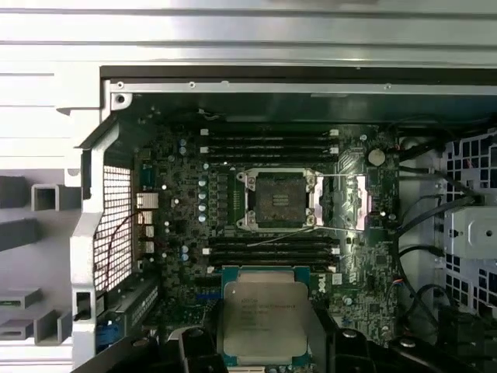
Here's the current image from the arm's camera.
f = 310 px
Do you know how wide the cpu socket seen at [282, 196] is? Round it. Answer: Roughly 9 centimetres.
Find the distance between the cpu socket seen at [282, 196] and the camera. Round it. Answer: Roughly 36 centimetres.
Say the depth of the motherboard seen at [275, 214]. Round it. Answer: Roughly 36 centimetres.
